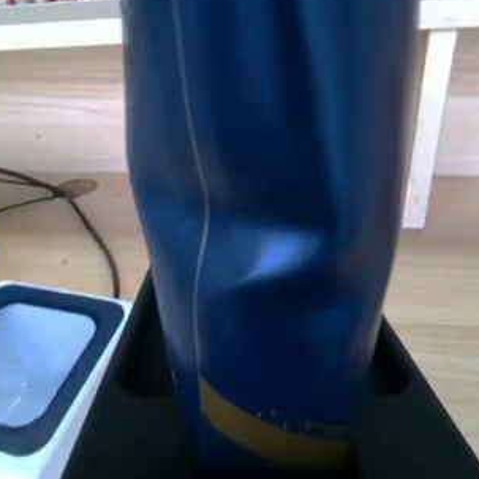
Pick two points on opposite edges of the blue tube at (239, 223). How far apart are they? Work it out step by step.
Actual size: about 2.8 cm
Opposite edges: (143, 223), (399, 223)
Size in pixels = 399 - 143 = 256 px
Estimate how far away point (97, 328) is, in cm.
26.5
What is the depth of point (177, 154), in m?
0.052
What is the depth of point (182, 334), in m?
0.062
